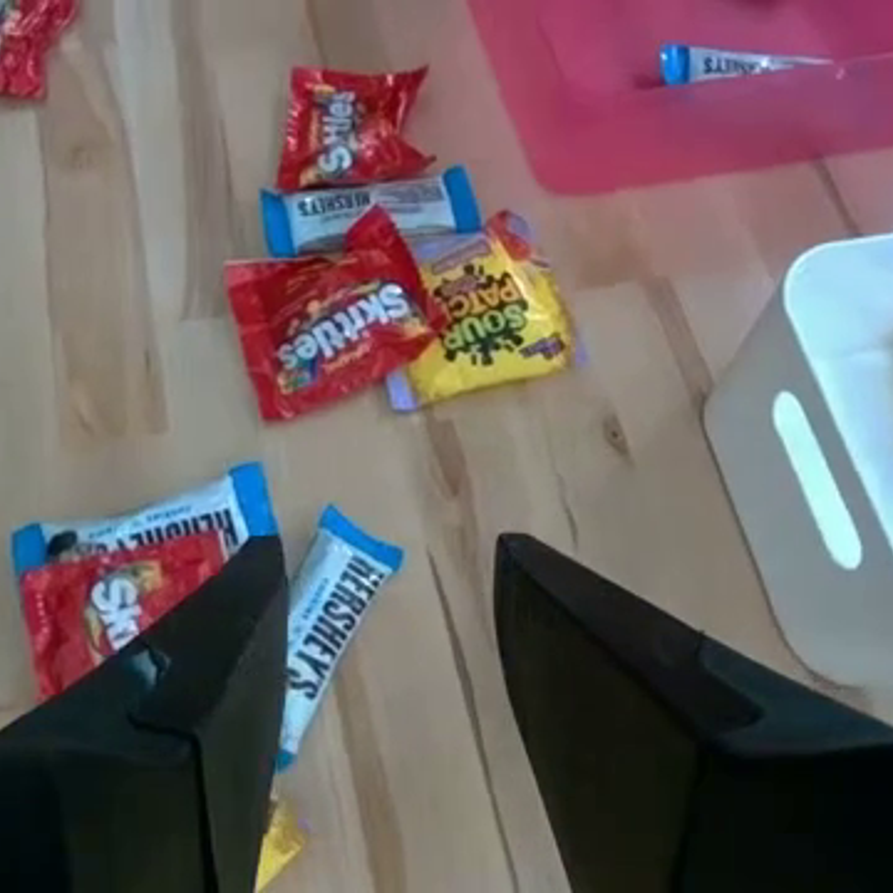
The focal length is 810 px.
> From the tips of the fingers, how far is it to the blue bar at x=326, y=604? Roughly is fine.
0.17 metres
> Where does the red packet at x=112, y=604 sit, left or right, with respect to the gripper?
left
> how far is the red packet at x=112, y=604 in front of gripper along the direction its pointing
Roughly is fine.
0.14 metres
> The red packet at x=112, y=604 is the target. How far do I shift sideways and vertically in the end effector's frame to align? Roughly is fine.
left 0.09 metres / down 0.09 metres
